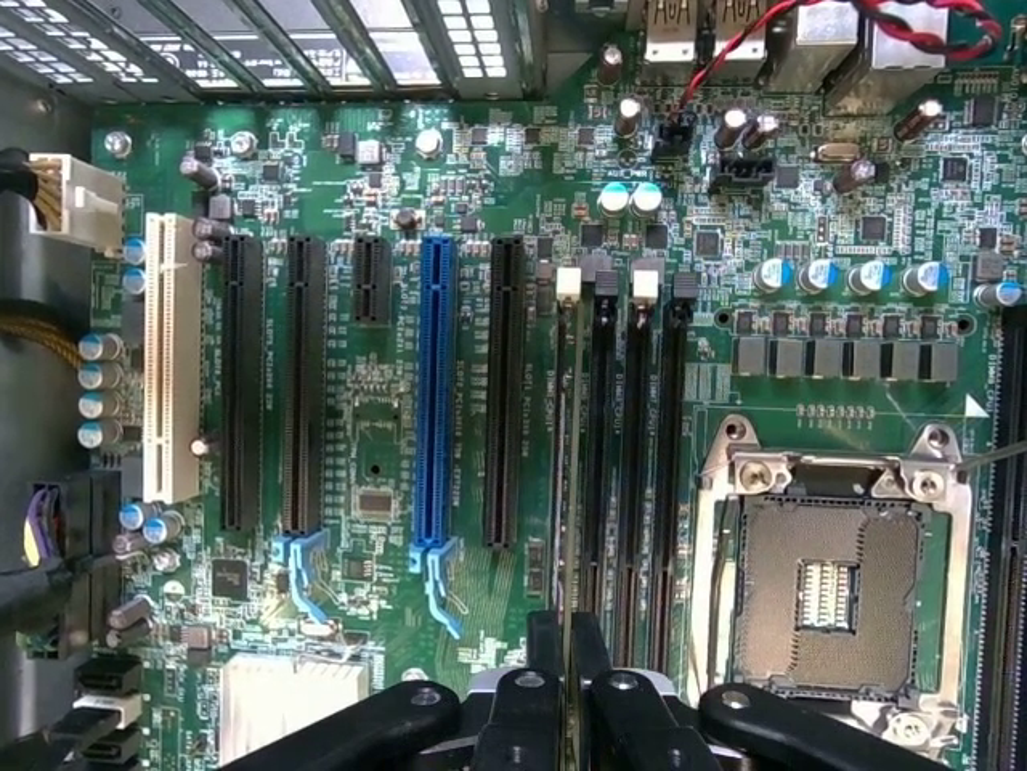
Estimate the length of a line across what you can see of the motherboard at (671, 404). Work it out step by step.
Physical size: about 27.1 cm
Opposite edges: (90, 406), (1002, 404)
Size in pixels = sqrt((1002 - 90)^2 + (406 - 404)^2) = 912 px
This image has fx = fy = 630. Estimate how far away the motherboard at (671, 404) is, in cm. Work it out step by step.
Depth = focal length * physical size / size in pixels = 630 * 27.1 / 912 = 18.7 cm
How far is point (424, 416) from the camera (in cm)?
18.8
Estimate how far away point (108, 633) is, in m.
0.20
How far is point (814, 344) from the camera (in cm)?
17.7
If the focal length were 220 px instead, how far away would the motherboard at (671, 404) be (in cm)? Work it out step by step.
Depth = focal length * physical size / size in pixels = 220 * 27.1 / 912 = 6.5 cm
